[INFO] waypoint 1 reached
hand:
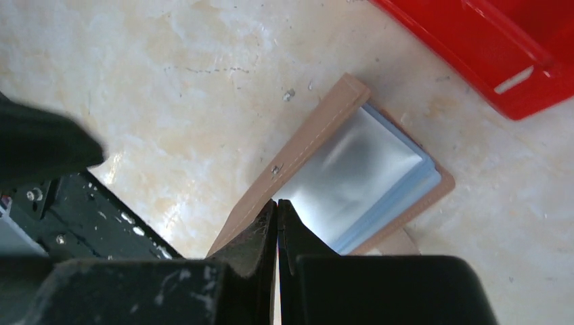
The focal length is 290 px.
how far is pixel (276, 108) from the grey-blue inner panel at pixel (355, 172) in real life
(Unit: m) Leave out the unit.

0.064

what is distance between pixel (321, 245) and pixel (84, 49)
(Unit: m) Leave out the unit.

0.254

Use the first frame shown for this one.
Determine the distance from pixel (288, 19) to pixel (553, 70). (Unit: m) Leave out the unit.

0.128

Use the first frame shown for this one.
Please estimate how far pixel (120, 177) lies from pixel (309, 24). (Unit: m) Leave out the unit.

0.200

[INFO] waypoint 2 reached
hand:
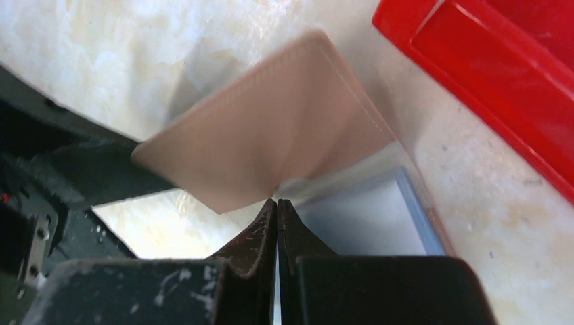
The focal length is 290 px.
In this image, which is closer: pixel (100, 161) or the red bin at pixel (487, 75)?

red bin at pixel (487, 75)

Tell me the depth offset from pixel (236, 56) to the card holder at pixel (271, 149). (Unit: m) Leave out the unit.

-0.024

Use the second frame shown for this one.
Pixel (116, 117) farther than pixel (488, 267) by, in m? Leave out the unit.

0.071

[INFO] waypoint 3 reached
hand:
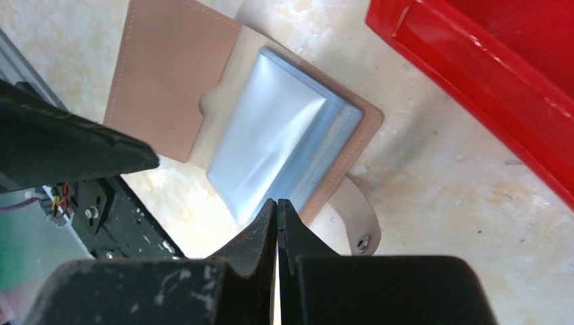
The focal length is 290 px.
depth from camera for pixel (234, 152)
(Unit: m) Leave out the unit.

0.198

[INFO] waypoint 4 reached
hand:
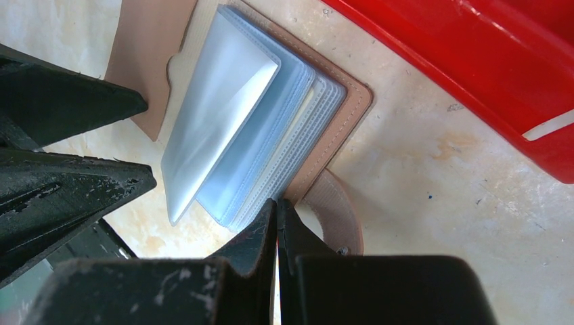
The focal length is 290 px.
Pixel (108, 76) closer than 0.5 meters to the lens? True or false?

True.

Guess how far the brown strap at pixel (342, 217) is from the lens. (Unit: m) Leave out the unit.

0.138

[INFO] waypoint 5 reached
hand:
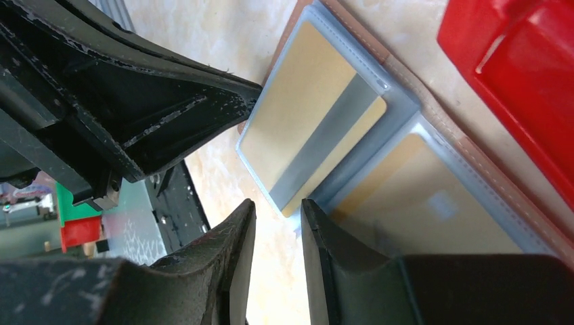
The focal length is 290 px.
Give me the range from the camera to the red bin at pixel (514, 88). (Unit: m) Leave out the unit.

0.059

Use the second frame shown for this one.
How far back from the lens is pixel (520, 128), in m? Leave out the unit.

0.085

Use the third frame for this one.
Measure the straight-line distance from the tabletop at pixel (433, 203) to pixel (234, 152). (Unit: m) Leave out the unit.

0.124

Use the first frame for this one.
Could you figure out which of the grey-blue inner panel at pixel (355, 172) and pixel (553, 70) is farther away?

grey-blue inner panel at pixel (355, 172)

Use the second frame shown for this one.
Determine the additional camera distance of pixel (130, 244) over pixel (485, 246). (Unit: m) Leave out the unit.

0.106

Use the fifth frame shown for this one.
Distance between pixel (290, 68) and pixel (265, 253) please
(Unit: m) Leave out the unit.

0.125

